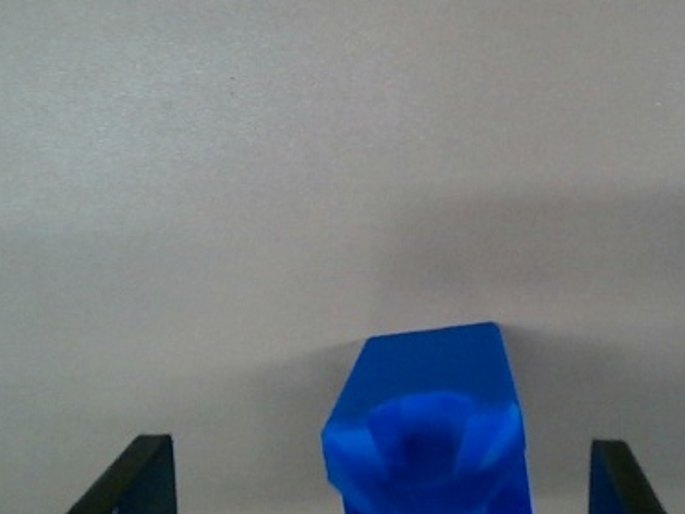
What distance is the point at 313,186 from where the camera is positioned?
23.2cm

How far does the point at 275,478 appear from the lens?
24.8cm

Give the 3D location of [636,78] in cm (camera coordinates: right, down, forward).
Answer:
(9.3, -5.7, 21.2)

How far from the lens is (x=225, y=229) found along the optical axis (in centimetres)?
23.8

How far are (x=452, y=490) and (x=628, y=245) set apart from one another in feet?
0.353

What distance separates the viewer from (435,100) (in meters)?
0.223

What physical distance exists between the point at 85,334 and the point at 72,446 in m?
0.039

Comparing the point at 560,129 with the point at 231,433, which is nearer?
the point at 560,129

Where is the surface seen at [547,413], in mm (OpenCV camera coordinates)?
(68, 52, 232)

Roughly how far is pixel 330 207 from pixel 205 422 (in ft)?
0.273

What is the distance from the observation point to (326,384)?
0.791 ft

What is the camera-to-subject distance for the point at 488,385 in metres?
0.171

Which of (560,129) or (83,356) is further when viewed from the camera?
(83,356)

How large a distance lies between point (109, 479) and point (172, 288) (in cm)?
11.8

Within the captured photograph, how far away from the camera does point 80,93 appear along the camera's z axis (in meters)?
0.239

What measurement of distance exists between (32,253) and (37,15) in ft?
0.254

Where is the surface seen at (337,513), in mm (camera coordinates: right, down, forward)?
(-1, 85, 247)

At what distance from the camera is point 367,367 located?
202 millimetres

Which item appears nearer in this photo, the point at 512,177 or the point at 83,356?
the point at 512,177

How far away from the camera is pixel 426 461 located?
161 mm

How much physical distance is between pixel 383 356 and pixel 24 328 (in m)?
0.124
